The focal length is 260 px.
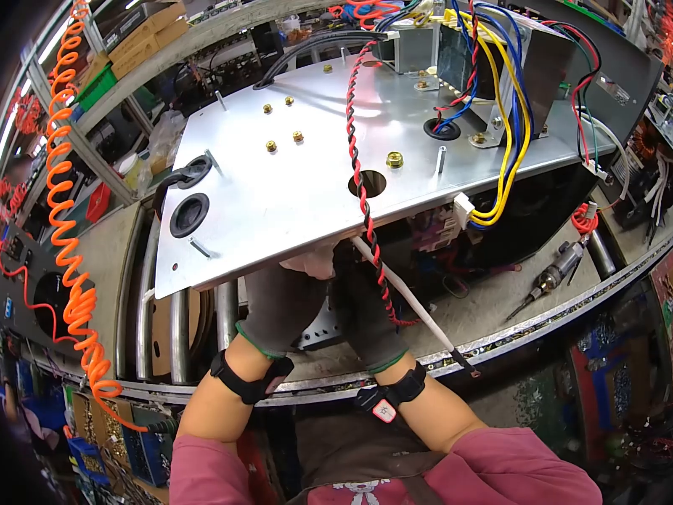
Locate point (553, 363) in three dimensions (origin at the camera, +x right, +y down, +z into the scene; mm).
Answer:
(1006, 537, 809)

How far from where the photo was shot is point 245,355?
0.24 metres

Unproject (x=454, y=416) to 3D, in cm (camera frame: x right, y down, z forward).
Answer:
(15.3, 22.3, 27.0)

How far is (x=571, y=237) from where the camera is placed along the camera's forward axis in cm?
39.0

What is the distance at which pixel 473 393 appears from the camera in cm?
88.8

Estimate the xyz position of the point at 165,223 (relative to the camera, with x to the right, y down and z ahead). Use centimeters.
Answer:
(-14.9, -2.4, 18.8)

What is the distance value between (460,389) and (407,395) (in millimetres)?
842

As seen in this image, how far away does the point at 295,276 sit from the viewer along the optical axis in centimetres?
23.5

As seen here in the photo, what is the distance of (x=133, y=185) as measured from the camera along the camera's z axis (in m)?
0.74

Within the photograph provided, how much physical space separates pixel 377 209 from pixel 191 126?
0.895ft

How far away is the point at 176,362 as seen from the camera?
457 mm

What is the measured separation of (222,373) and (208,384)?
2.4 centimetres

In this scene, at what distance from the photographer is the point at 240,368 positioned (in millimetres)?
235

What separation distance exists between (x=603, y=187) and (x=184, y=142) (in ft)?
3.04

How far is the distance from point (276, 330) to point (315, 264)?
10.0 cm

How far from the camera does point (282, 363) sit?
11.96 inches

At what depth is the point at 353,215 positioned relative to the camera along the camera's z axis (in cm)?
15.2
